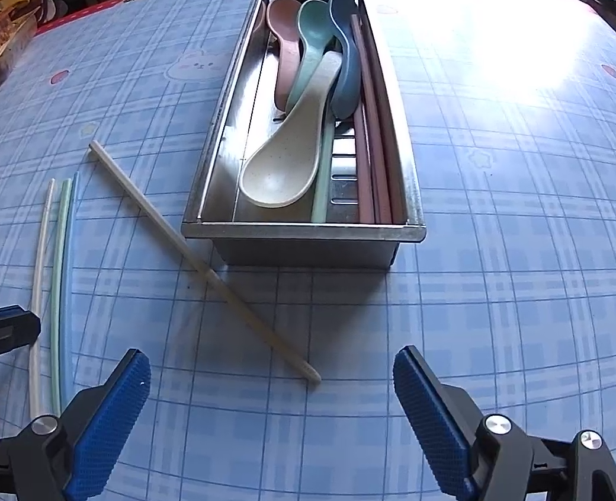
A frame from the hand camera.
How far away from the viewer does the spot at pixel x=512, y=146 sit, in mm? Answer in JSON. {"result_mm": 208}
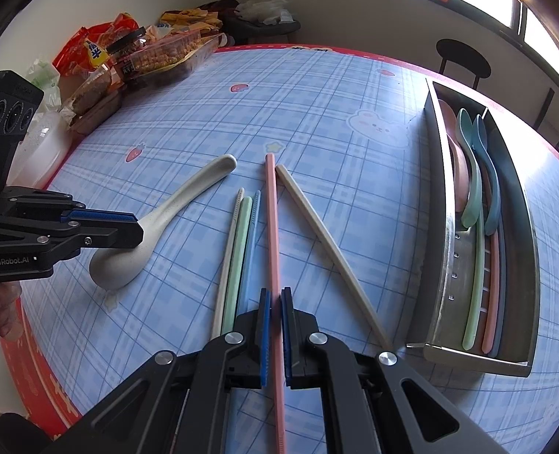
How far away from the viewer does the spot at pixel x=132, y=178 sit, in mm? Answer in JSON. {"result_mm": 203}
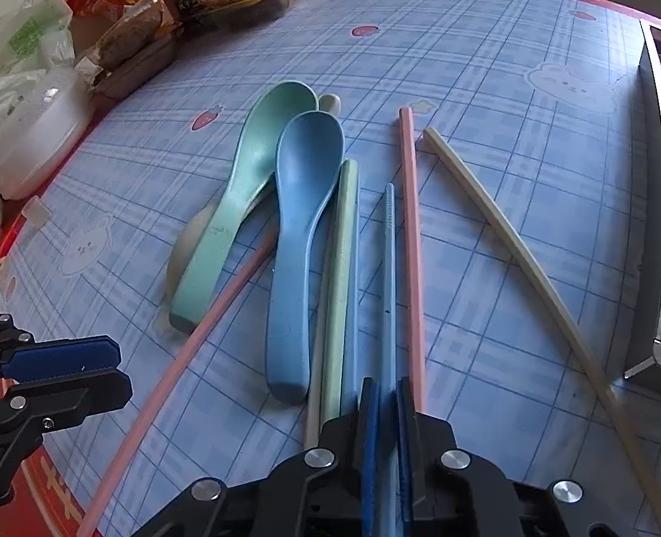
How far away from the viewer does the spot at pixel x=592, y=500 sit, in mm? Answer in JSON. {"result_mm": 51}
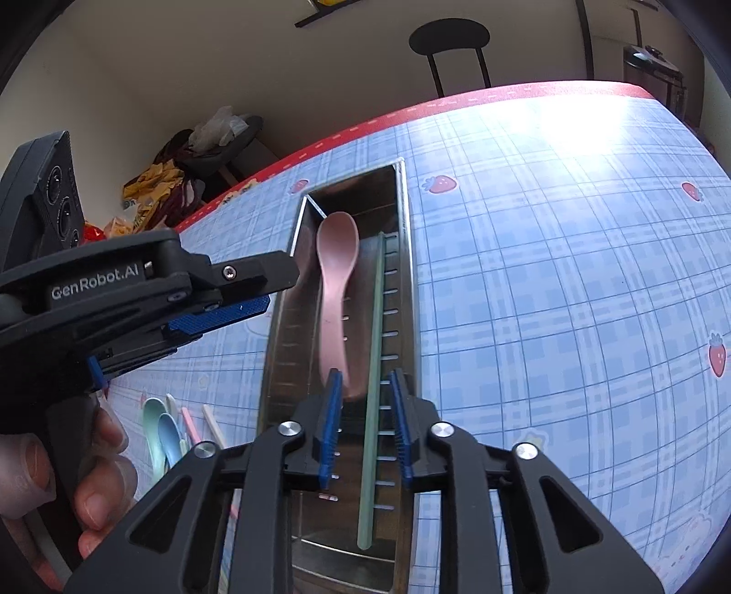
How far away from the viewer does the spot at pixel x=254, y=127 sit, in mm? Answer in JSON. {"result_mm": 792}
